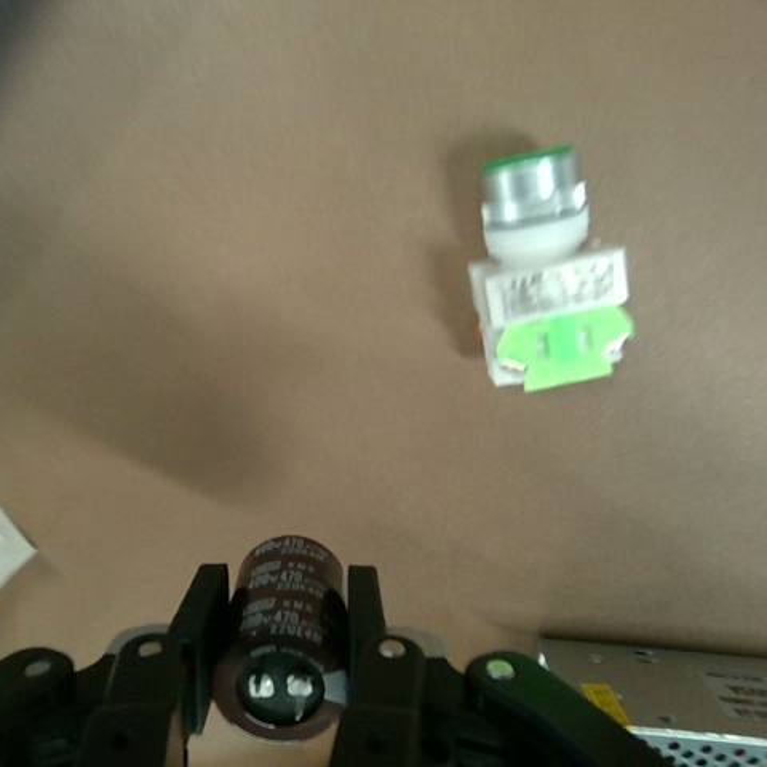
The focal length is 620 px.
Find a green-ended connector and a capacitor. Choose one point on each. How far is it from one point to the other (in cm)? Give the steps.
Green-ended connector: at (547, 296), depth ~ 16.3 cm
Capacitor: at (285, 630), depth ~ 13.2 cm
Offset across the image ~ 10.2 cm
Depth offset = 16.3 - 13.2 = 3.1 cm
Total distance = sqrt(offset across the image**2 + depth offset**2) = sqrt(10.2**2 + 3.1**2) = 10.7 cm
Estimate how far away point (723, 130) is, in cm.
17.5
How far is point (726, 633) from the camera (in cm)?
23.2
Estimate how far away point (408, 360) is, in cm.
20.2
